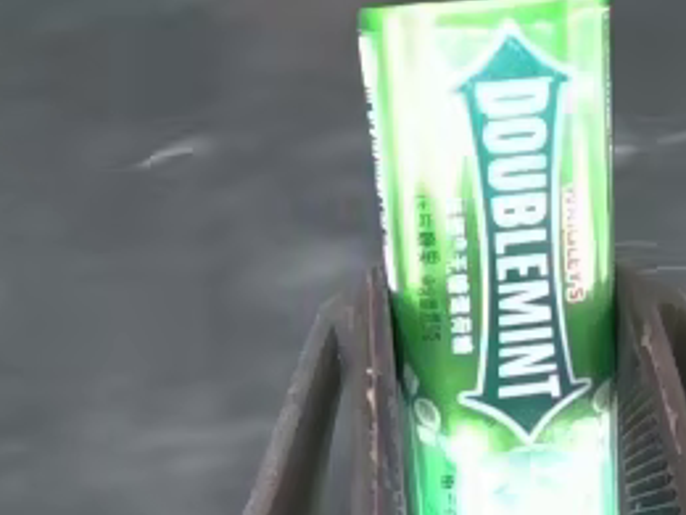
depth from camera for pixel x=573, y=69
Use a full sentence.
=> Looking through the camera, pixel x=573, y=69 is about 10.0 cm away.
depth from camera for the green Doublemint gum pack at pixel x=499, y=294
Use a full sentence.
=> Looking through the camera, the green Doublemint gum pack at pixel x=499, y=294 is about 10.5 cm away.
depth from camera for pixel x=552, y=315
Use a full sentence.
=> Looking through the camera, pixel x=552, y=315 is about 10.6 cm away.
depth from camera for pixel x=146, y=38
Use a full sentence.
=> Looking through the camera, pixel x=146, y=38 is about 15.1 cm away.
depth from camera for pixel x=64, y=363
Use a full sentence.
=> Looking through the camera, pixel x=64, y=363 is about 16.1 cm away.
